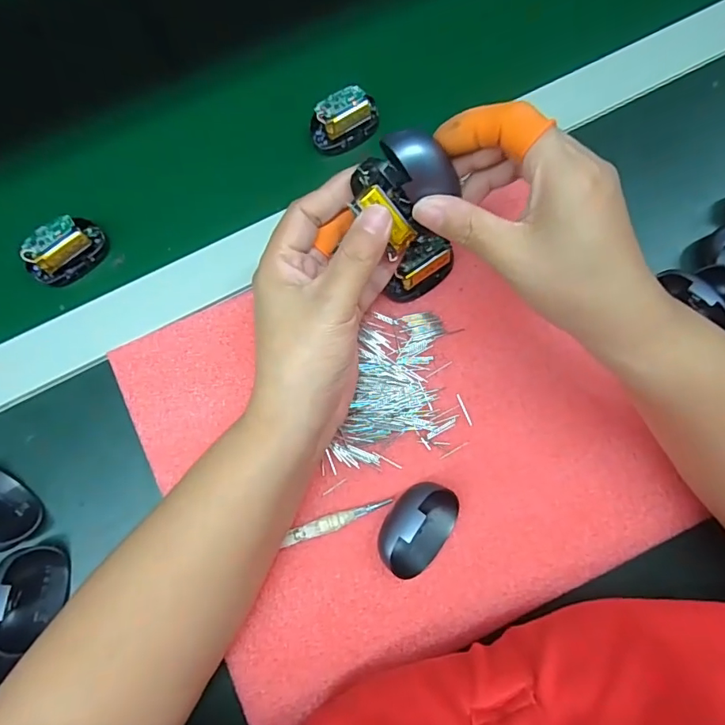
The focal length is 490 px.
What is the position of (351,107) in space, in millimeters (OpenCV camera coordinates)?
(-8, -183, 352)

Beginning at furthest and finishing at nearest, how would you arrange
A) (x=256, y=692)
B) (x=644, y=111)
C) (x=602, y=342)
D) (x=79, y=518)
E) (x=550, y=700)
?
(x=644, y=111) → (x=79, y=518) → (x=256, y=692) → (x=602, y=342) → (x=550, y=700)

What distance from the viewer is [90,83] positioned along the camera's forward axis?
0.52 m

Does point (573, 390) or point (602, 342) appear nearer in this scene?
point (602, 342)

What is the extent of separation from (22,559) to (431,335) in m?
0.29

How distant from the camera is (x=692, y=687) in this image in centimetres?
18.1

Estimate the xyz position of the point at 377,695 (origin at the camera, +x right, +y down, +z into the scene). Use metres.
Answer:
(0.007, 0.157, 0.232)

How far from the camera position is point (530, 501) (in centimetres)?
31.6

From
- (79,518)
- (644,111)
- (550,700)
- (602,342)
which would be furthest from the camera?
(644,111)

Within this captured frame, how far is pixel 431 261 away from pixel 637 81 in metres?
0.25

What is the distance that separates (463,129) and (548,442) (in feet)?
0.66

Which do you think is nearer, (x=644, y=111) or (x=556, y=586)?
(x=556, y=586)

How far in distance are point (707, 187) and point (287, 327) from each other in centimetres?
35.4

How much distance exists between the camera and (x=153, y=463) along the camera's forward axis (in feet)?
1.03

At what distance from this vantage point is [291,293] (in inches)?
9.92

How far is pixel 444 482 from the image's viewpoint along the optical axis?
1.035 feet

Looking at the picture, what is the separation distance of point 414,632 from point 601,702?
0.411ft

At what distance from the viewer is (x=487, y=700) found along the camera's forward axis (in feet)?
0.71

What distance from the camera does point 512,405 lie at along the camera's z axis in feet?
1.07

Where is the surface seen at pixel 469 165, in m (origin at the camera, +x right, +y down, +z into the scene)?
(0.058, -0.106, 0.264)

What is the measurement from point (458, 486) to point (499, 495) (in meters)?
0.03

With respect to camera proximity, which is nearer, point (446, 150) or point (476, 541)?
point (446, 150)

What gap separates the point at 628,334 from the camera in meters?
0.23
